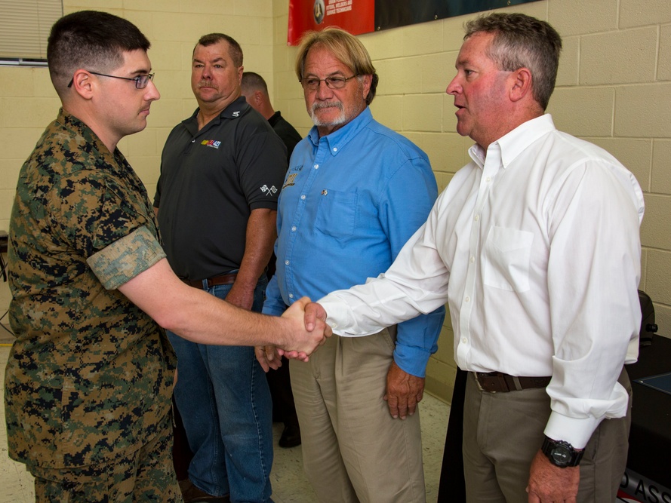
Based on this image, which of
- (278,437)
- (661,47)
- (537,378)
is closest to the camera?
(537,378)

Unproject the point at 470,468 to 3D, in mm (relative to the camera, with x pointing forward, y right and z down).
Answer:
(1623, 338, 543)

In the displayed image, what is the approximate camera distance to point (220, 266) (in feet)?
8.10

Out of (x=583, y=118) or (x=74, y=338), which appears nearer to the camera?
(x=74, y=338)

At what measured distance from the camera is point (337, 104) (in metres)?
2.00

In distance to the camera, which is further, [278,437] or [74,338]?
[278,437]

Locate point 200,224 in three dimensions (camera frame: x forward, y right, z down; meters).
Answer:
(2.46, -0.51, -0.10)

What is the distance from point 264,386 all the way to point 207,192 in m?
0.77

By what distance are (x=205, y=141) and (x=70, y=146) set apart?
43.9 inches

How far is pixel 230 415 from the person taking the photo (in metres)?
2.44

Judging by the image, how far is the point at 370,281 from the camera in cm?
181

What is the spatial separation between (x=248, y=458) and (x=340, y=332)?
3.09 feet

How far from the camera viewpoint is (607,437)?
1380 mm

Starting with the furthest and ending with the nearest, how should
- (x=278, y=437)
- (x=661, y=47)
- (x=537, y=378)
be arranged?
(x=278, y=437), (x=661, y=47), (x=537, y=378)

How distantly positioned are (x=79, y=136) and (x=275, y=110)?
3807 millimetres

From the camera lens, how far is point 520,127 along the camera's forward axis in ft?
4.75

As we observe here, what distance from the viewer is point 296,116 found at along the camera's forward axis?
4.86 m

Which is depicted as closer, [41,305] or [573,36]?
[41,305]

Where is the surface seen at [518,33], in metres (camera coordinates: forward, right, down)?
(1.45, 0.41, -0.49)

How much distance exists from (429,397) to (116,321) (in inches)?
96.3

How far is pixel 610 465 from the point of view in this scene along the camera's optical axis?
1.41m

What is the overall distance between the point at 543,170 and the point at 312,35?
41.4 inches

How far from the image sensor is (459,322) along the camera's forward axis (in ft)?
5.02
